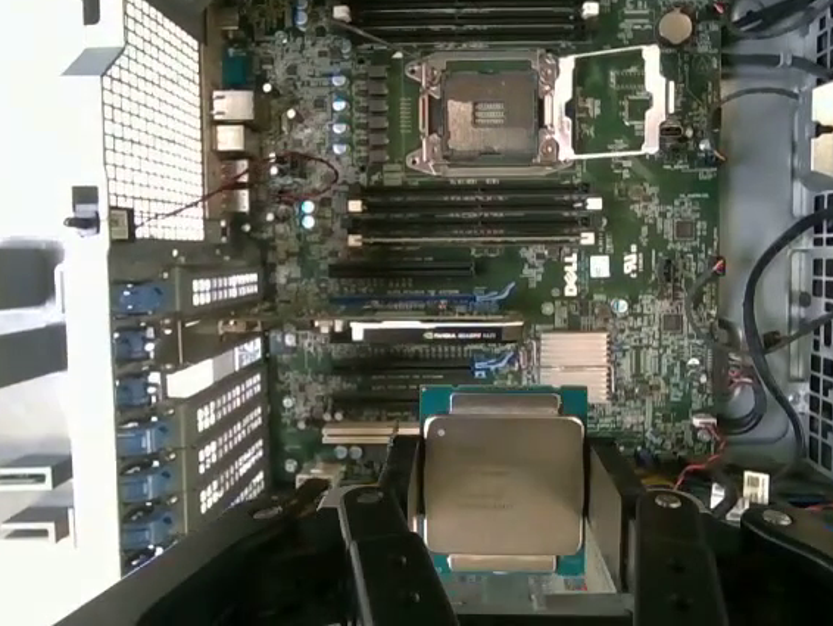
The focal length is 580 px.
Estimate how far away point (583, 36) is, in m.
0.354
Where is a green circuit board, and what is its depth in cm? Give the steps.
Position in the image: (433, 202)
Edges: (260, 224), (717, 211)
Span in the image = √((717 - 260)² + (224 - 211)²) = 457 px
Physical span ≈ 28.7 cm
Distance from the camera = focal length × physical span / span in the image = 580 × 28.7 / 457 = 36.4 cm
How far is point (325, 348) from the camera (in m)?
0.369
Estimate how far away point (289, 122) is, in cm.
35.8
